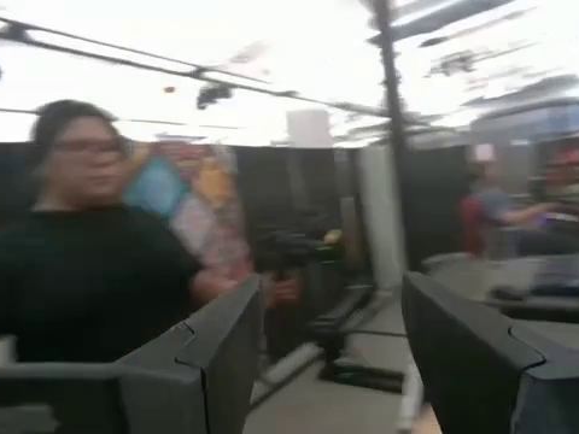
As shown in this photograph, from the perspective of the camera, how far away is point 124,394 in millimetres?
37

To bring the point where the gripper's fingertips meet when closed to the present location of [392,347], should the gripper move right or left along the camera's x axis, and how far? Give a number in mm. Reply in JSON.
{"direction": "right", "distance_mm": 830}

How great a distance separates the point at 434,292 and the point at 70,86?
7.888ft

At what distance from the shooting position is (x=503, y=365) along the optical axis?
6.2 centimetres

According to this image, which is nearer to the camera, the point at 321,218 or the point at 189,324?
the point at 189,324

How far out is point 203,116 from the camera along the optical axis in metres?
2.647

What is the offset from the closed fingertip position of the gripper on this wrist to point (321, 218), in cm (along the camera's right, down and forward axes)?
(27.8, -0.3, 343.6)

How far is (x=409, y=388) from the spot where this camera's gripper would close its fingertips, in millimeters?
796

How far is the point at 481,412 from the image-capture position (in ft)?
0.224

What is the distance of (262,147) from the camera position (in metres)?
3.039

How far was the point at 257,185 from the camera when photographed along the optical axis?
9.686 feet

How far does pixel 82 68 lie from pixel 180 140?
631mm

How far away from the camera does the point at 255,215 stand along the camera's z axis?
2914 millimetres

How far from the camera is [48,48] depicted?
200.5 cm

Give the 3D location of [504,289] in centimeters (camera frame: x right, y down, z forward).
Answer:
(68.5, 23.2, 122.5)

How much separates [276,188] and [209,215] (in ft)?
2.426

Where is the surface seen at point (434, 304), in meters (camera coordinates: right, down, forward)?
(0.032, 0.019, 0.086)

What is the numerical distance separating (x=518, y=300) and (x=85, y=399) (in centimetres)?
135.7

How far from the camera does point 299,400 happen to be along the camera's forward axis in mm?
2540

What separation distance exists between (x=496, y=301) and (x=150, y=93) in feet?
7.113

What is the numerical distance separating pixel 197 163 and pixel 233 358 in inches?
99.50

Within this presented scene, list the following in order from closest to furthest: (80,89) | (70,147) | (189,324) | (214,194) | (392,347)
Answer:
(189,324), (70,147), (80,89), (214,194), (392,347)

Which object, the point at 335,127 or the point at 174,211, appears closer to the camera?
the point at 174,211

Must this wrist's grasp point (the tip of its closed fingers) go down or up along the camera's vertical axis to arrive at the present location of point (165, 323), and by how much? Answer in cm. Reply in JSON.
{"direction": "down", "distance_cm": 19.9}

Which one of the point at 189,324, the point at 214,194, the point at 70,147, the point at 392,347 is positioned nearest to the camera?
the point at 189,324

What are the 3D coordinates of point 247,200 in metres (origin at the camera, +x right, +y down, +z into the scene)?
(-0.299, -0.118, 2.855)

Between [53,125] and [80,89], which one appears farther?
[80,89]
